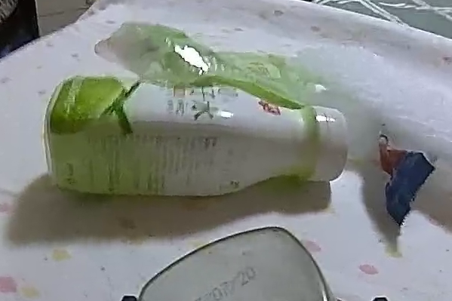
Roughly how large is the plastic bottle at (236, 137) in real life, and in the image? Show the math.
Physical size: about 15.0 cm
Edges: (46, 134), (346, 140)
Apparent size = sqrt((346 - 46)^2 + (140 - 134)^2) = 300 px
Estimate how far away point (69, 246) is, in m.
0.214
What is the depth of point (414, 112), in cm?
26.1
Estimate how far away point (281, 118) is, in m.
0.233
